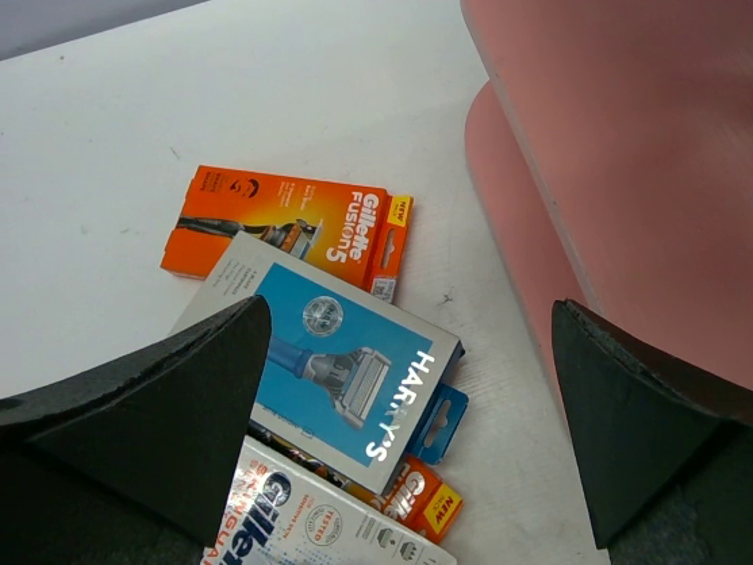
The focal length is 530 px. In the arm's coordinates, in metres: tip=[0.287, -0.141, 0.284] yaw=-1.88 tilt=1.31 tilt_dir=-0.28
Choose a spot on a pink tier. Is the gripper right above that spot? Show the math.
Pink tier: pixel (695, 162)
Going straight down, the gripper lands at: (452, 411)
Offset right in the picture ≈ 0.120 m
Offset up in the picture ≈ 0.092 m
Picture right, in the arm's axes = (cos(yaw), sin(yaw)) = (cos(-1.88), sin(-1.88)) = (-0.304, -0.953)
Picture up, in the arm's axes = (-sin(yaw), cos(yaw)) = (0.953, -0.304)
Move = offset right × picture right + offset up × picture up = 0.120 × (-0.304, -0.953) + 0.092 × (0.953, -0.304) = (0.051, -0.142) m
Target = tip + move = (0.287, -0.141) + (0.051, -0.142) = (0.338, -0.283) m
Length of the move = √(0.051² + (-0.142)²) = 0.151 m
Lined up (within 0.02 m)? 0.151 ≥ 0.02, so no
